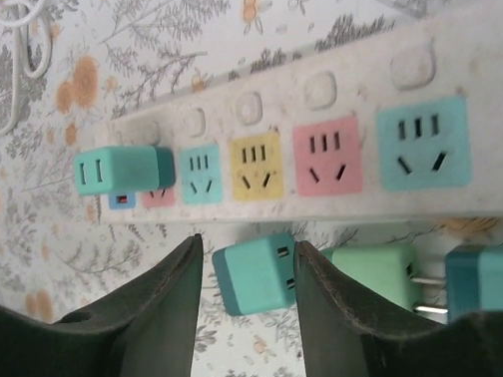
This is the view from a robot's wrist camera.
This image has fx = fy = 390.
Operator: If a robot sorting these two by position mixed up its rule and ordered them left-to-right instead of right-to-left, which comes first, the white power strip or the teal plug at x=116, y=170?
Robot: The teal plug
Operator: Someone sees this photo reflected in a mirror. Which half, left or right, should they look at to find the white power strip?
Robot: Left
Operator: With depth measured from the camera, does `depth(the white power strip) > depth(the teal plug)` hold?
Robot: No
Operator: Suppose a robot drags the teal plug a little to the right. Relative to the image, is that toward the centre or away from the centre?
Robot: Toward the centre
